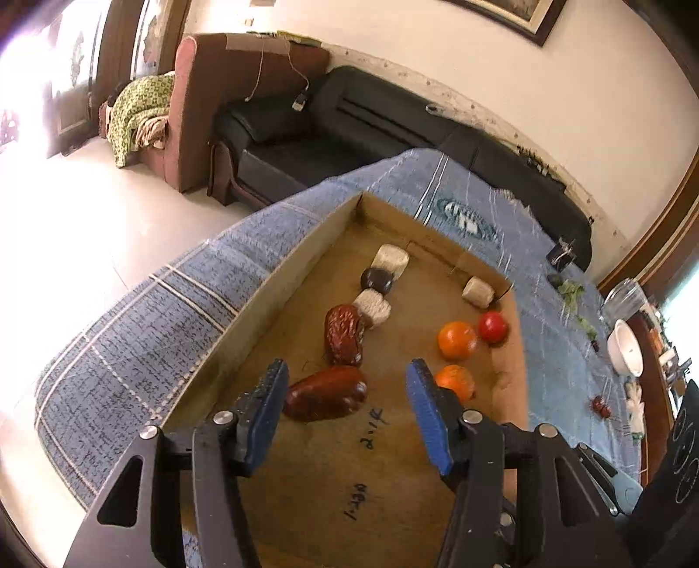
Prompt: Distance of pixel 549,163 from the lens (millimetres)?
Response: 1082 mm

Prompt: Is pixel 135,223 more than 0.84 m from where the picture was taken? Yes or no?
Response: yes

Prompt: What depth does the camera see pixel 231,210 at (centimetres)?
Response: 131.1 cm

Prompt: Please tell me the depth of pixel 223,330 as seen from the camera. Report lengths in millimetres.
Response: 158 mm

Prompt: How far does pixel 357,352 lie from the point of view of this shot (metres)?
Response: 0.162 m

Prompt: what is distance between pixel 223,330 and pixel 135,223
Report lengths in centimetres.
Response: 142.5 cm

